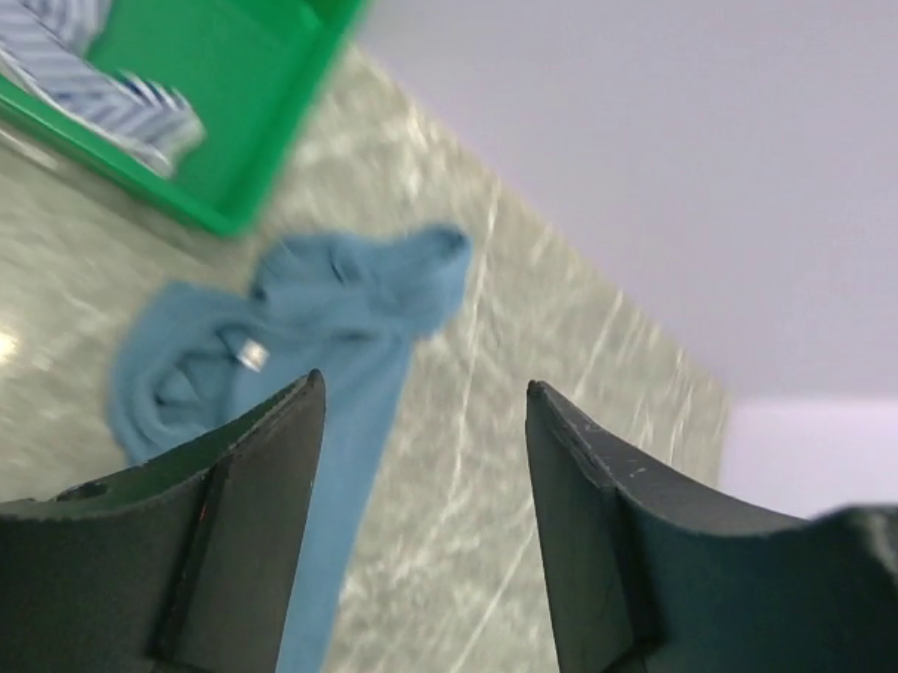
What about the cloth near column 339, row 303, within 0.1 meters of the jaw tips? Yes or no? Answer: no
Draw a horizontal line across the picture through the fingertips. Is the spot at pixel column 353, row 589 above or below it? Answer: below
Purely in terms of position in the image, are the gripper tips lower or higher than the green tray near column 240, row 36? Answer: lower
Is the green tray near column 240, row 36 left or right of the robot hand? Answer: left
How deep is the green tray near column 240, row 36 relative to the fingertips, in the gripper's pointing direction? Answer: approx. 35.5 centimeters
